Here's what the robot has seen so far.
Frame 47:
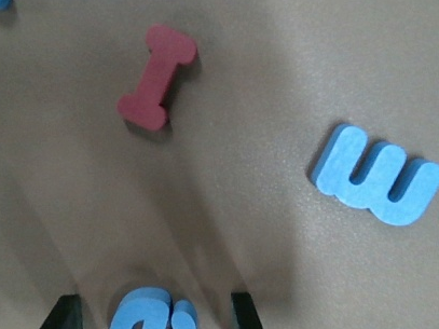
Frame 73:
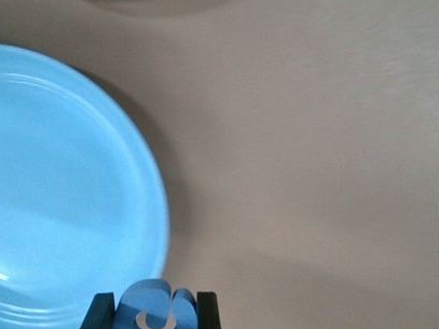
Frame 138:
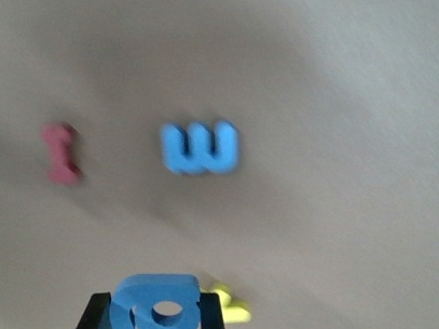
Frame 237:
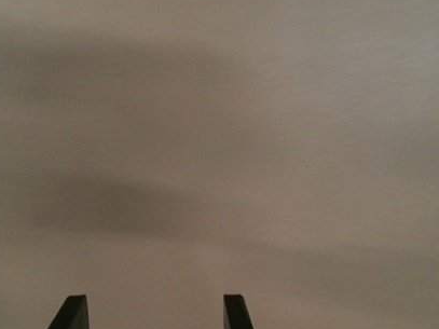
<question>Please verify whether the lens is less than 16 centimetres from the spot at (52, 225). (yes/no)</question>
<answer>no</answer>
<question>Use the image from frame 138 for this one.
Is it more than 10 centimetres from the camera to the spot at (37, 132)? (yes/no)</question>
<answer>yes</answer>
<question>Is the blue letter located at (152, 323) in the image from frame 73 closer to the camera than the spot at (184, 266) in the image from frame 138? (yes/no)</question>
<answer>yes</answer>
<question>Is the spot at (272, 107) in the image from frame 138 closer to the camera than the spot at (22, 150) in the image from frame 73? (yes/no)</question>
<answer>yes</answer>
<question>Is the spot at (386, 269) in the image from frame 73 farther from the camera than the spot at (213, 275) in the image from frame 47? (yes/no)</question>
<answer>yes</answer>
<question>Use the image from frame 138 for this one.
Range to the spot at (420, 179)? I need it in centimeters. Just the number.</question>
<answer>20.8</answer>
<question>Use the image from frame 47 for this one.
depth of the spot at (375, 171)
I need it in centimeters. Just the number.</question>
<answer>13.8</answer>
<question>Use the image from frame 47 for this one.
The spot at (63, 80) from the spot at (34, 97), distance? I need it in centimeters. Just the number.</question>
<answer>1.2</answer>
